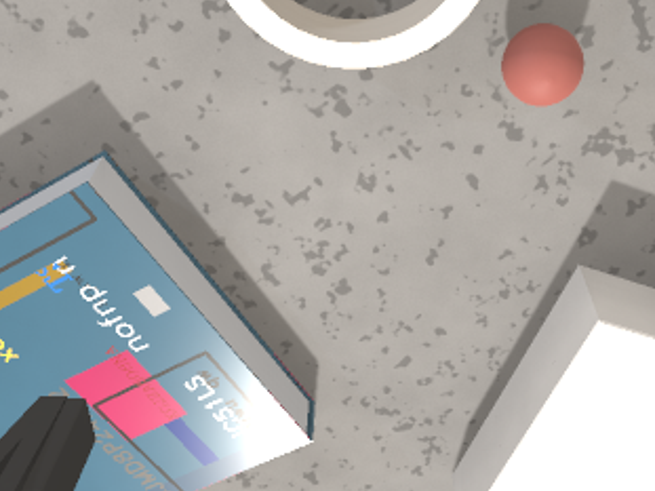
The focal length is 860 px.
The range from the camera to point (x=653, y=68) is 306 mm.
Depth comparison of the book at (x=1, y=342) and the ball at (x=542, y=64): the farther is the book.
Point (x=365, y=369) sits 390 mm from the camera.
